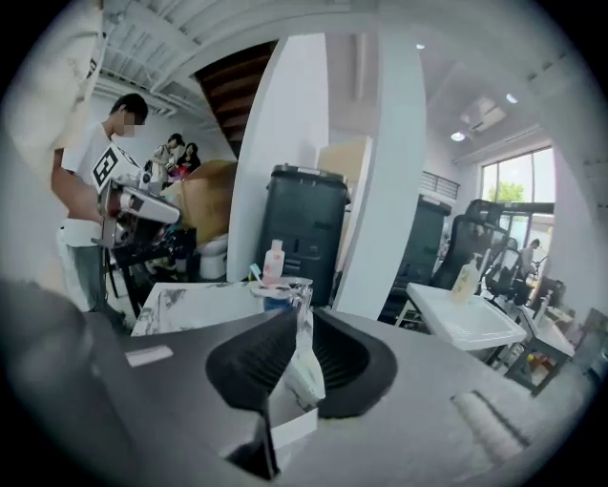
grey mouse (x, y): can't see any grey mouse
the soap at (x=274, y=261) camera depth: 0.416 m
